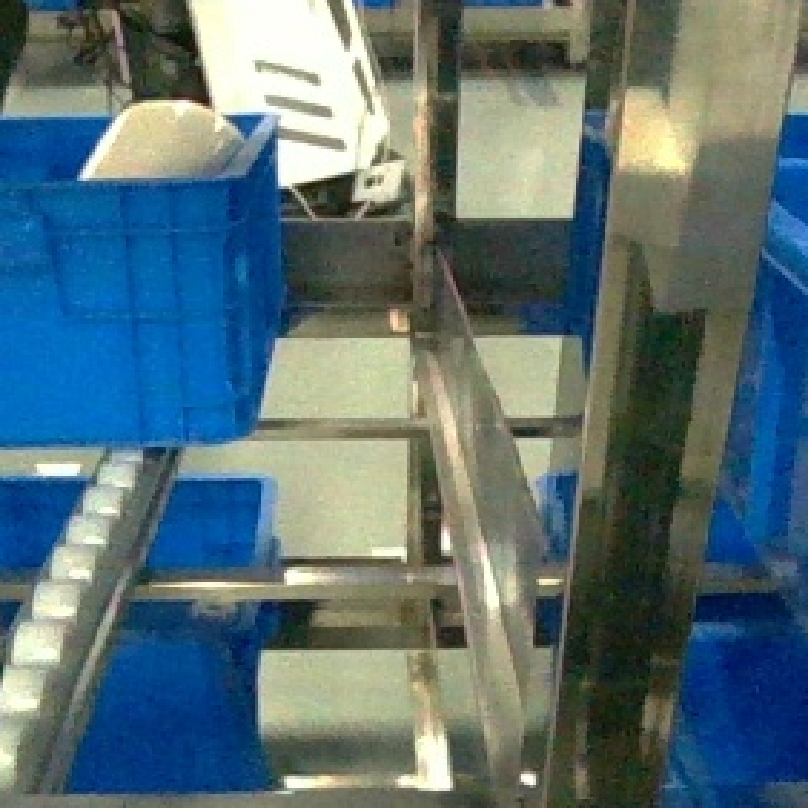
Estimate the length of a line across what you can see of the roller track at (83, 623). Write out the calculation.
Real span ≈ 4.4 cm
Endpoints: (27, 604), (114, 634)
Apparent span = √((114 - 27)² + (634 - 604)²) = 92 px
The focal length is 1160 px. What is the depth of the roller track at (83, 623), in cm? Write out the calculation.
Depth = focal length × real span / apparent span = 1160 × 4.4 / 92 = 55.5 cm
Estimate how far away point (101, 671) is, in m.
0.54
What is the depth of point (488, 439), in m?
0.64
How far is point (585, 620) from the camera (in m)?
0.34
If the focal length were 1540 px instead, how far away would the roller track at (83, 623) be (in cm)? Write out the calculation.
Depth = focal length × real span / apparent span = 1540 × 4.4 / 92 = 73.7 cm
